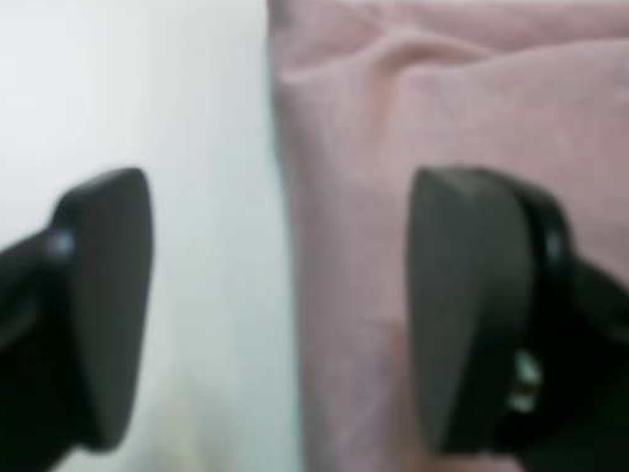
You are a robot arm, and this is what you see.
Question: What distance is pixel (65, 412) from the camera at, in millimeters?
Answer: 89

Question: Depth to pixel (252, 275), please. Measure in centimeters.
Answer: 16.7

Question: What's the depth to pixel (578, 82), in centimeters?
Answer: 18.6

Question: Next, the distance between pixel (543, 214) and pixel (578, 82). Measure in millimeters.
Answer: 118

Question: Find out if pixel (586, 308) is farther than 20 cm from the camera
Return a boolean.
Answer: False

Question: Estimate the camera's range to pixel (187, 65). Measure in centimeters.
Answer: 17.8

